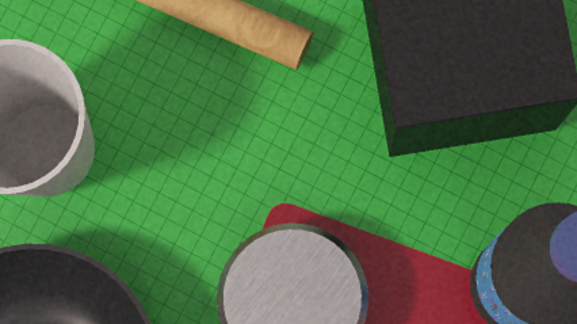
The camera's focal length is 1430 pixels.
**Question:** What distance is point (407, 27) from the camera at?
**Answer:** 76 centimeters

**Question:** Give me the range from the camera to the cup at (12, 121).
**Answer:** 85 centimeters

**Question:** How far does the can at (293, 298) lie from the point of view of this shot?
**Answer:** 79 centimeters

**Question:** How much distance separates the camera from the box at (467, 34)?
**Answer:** 75 centimeters

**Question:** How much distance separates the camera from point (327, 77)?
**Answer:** 85 centimeters

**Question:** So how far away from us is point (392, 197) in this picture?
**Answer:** 84 centimeters

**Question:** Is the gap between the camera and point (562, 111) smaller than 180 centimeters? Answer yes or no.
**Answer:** yes

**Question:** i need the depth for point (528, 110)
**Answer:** 76 centimeters

